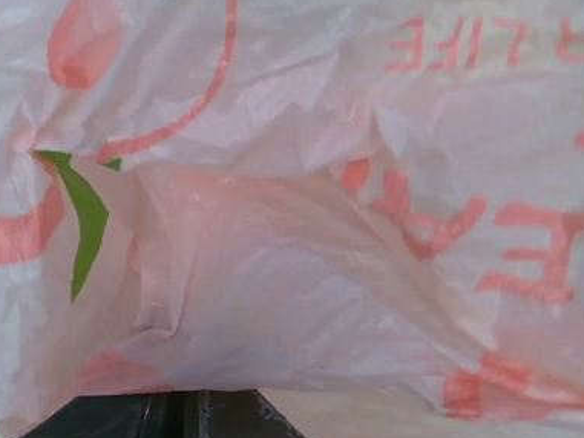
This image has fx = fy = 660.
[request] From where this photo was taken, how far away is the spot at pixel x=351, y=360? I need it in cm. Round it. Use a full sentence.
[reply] The z-distance from the camera to the spot at pixel x=351, y=360 is 18 centimetres.
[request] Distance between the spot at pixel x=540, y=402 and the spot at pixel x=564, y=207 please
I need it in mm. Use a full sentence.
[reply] The direct distance between the spot at pixel x=540, y=402 and the spot at pixel x=564, y=207 works out to 57 millimetres.
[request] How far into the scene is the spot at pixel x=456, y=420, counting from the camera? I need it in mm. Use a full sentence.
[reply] The camera sees the spot at pixel x=456, y=420 at a depth of 204 millimetres.
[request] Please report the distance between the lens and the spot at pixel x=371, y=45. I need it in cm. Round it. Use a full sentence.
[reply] The spot at pixel x=371, y=45 has a depth from the camera of 18 centimetres.
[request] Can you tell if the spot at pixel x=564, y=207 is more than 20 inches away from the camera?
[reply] no
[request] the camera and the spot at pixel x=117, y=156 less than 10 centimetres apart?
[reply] no
